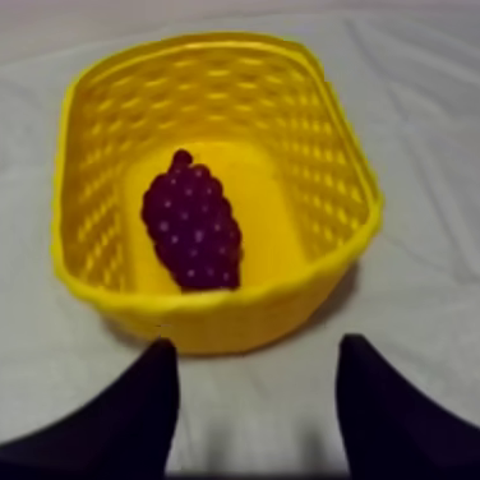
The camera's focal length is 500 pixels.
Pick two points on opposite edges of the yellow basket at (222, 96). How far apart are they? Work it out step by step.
True size ≈ 18.1 cm
Edges: (54, 193), (379, 193)
Size in the image = 379 - 54 = 325 px
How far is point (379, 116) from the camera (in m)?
0.449
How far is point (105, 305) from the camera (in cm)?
22.7
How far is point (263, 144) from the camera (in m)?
0.411
